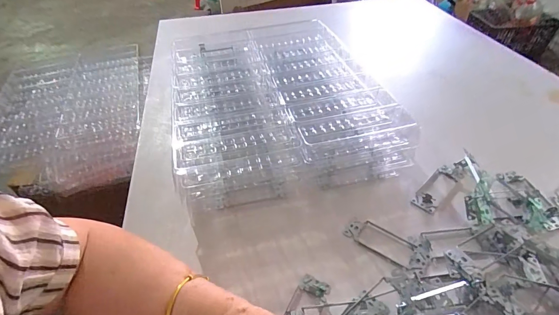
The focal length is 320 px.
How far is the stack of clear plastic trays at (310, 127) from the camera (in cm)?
57.9
